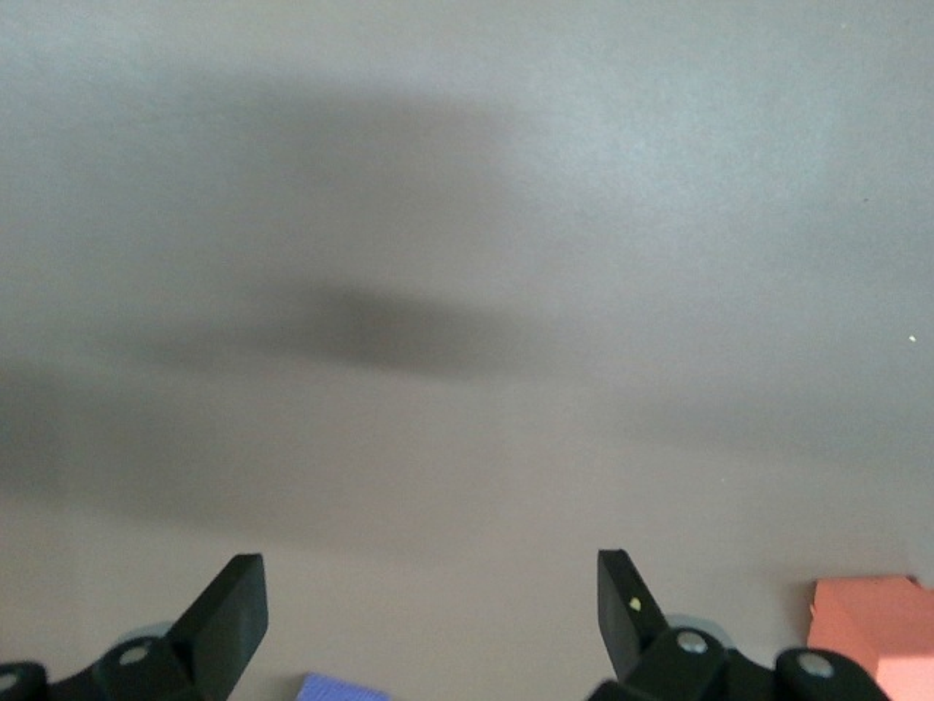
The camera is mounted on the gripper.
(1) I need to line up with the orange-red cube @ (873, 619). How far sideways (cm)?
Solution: Right: 23.9 centimeters
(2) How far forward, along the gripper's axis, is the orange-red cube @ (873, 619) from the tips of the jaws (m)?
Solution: Approximately 0.138 meters
